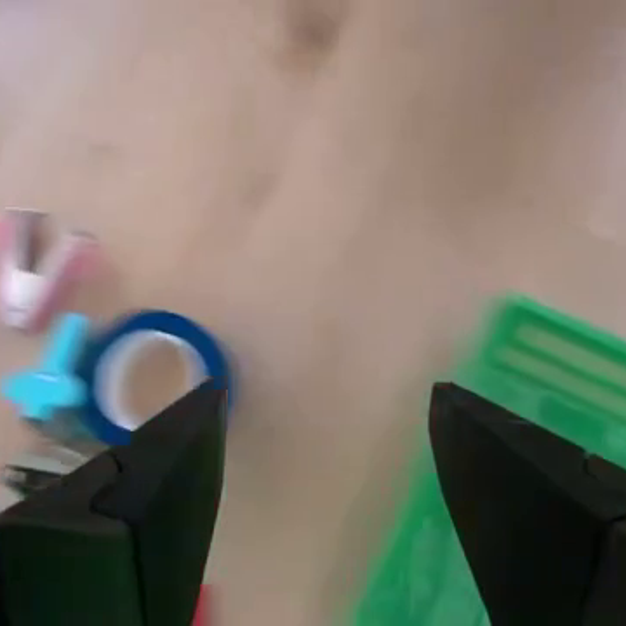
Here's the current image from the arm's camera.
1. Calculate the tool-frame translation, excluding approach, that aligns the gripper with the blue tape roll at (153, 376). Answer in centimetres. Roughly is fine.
left 7, down 6
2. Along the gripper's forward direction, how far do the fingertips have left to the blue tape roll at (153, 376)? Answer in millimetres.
138
